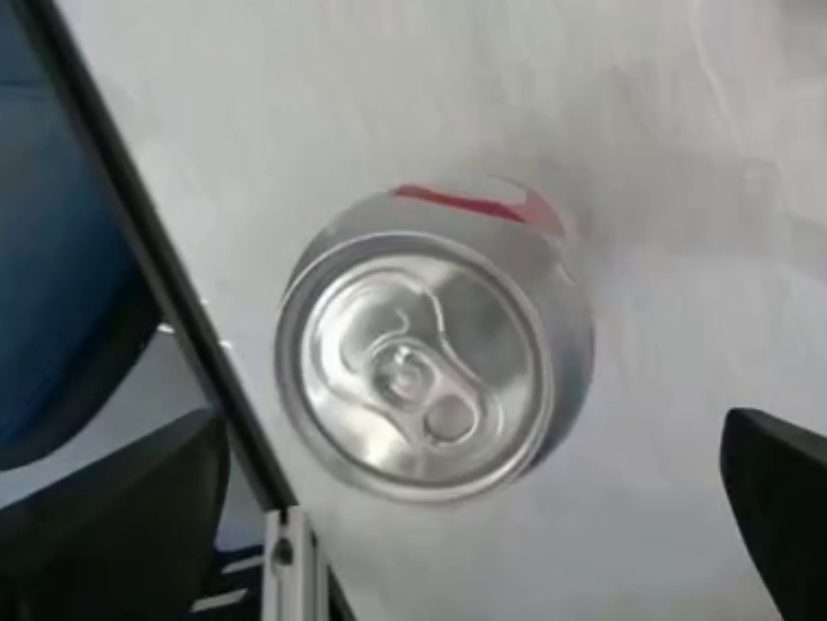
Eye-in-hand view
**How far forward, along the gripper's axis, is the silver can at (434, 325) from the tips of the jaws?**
about 2.8 centimetres

